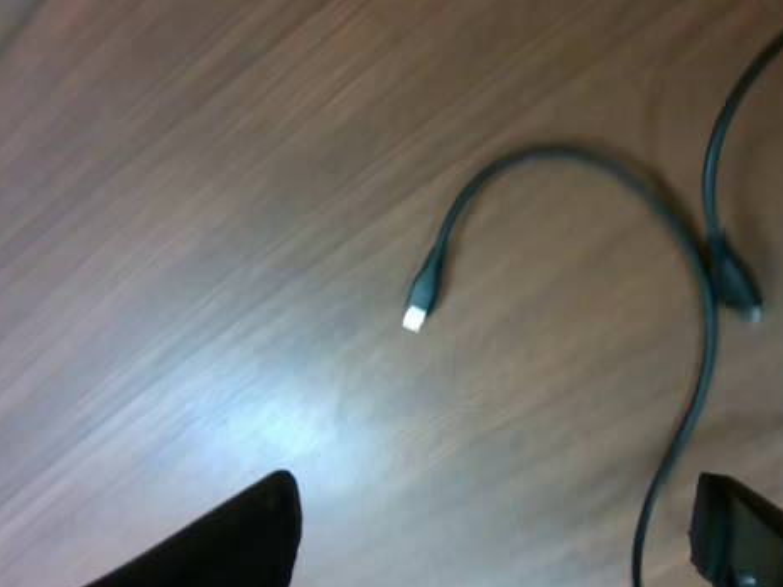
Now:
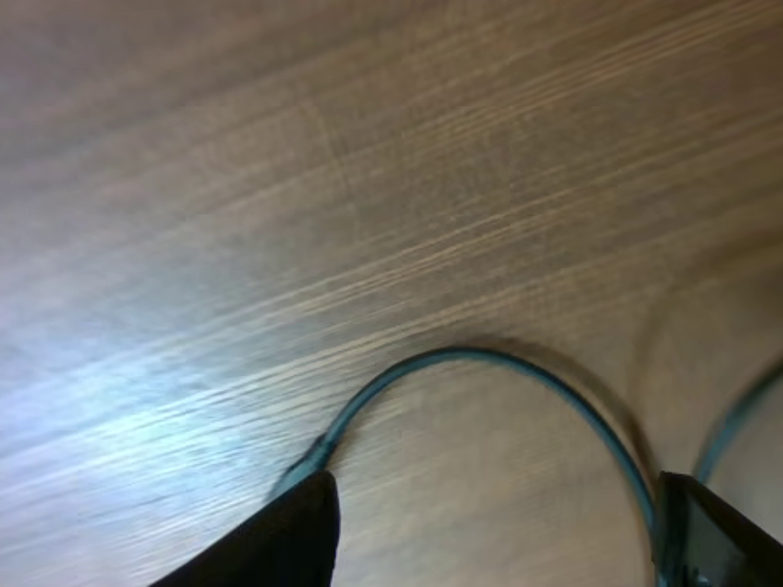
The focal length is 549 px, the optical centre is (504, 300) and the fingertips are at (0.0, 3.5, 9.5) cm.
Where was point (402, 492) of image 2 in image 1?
[502, 278]
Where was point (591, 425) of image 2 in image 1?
[626, 187]
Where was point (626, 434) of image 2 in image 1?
[654, 184]
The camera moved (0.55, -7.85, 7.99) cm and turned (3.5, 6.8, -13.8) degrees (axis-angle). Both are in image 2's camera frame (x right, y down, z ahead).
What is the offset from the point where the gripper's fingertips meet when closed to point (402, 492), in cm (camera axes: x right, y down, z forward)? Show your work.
Same point in image 1: (502, 278)
Lens distortion: small
Without the rotation = (502, 278) rotated by (-3.5, -6.8, 13.8) degrees = (438, 304)
Disparity in y = 304 - 492 = -188 px
Pixels from centre = 304 - 300 = 4 px
Depth = (focal length * move down - pixels from centre * move ahead) / disparity = (549 * (-7.85) - 4 * 7.99) / (-188) = (-4309.65 - 31.96) / (-188) = -4341.61 / (-188) = 23.1 cm
Right of the camera = (x - centre x) * depth / focal length = (402 - 504) * 23.1 / 549 = -4.3 cm
Down from the camera = (y - centre y) * depth / focal length = (492 - 300) * 23.1 / 549 = 8.1 cm
From the fingertips = (right, down, depth) - fingertips = (-4.3, 8.1, 23.1) - (0.0, 3.5, 9.5) = (-4.3, 4.6, 13.6) cm
Between the fingers? no
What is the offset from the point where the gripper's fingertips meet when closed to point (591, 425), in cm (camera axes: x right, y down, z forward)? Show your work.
Same point in image 1: (626, 187)
Lens distortion: small
Without the rotation = (626, 187) rotated by (-3.5, -6.8, 13.8) degrees = (577, 247)
Disparity in y = 247 - 425 = -178 px
Pixels from centre = 247 - 300 = -53 px
Depth = (focal length * move down - pixels from centre * move ahead) / disparity = (549 * (-7.85) - (-53) * 7.99) / (-178) = (-4309.65 - (-423.47)) / (-178) = -3886.18 / (-178) = 21.8 cm
Right of the camera = (x - centre x) * depth / focal length = (591 - 504) * 21.8 / 549 = 3.5 cm
Down from the camera = (y - centre y) * depth / focal length = (425 - 300) * 21.8 / 549 = 5.0 cm
From the fingertips = (right, down, depth) - fingertips = (3.5, 5.0, 21.8) - (0.0, 3.5, 9.5) = (3.5, 1.5, 12.3) cm
Between the fingers? no
